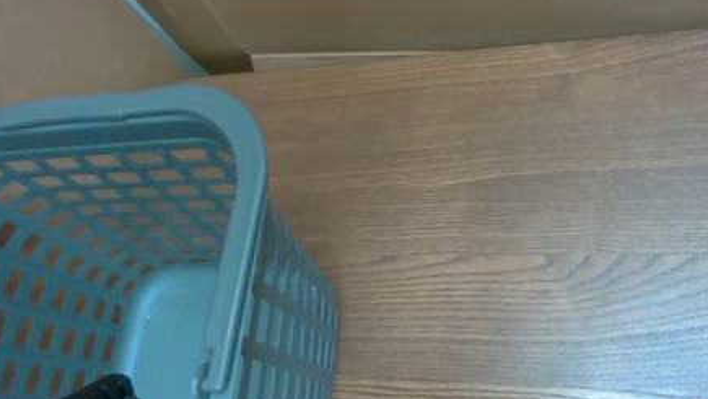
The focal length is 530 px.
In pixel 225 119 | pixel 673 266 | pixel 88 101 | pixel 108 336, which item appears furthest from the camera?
pixel 108 336

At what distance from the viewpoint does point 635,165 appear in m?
0.504

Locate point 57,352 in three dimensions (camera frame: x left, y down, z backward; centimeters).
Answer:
(26.1, 13.6, -48.4)

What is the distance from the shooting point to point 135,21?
0.707 meters

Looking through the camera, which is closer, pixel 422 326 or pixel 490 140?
pixel 422 326

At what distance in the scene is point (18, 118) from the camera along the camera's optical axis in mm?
346

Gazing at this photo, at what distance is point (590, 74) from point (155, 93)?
449 mm

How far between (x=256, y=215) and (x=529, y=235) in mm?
323

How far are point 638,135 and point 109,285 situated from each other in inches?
21.95

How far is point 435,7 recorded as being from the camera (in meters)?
0.610

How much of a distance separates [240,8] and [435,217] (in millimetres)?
364

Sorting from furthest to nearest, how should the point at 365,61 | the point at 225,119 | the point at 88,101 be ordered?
the point at 365,61 → the point at 88,101 → the point at 225,119

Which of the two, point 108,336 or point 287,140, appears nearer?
point 108,336

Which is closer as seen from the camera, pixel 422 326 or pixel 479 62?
pixel 422 326

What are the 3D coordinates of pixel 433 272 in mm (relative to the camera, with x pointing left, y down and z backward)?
(-81, 73, -524)

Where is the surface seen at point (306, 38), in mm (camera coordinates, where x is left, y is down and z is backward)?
(59, -208, -701)

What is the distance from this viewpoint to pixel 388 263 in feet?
1.784

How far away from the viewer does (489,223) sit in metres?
0.527

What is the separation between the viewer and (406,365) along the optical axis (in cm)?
49.5

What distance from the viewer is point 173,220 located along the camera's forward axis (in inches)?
18.96

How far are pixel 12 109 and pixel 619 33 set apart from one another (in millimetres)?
585

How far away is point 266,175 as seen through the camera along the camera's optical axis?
0.936ft

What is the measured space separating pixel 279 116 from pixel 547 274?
0.372m
